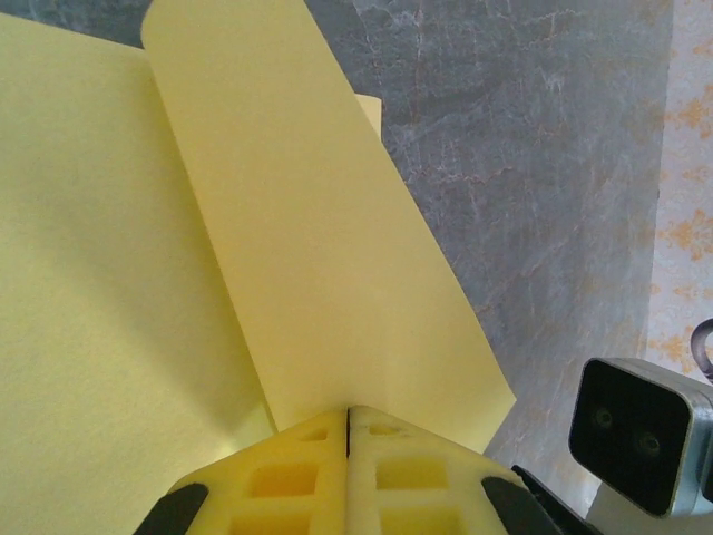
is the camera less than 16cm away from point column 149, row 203 Yes
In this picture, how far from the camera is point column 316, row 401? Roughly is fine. 9cm
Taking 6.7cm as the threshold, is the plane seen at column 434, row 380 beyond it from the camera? No plane in view, so I can't say.
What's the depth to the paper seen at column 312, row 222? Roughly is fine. 9cm
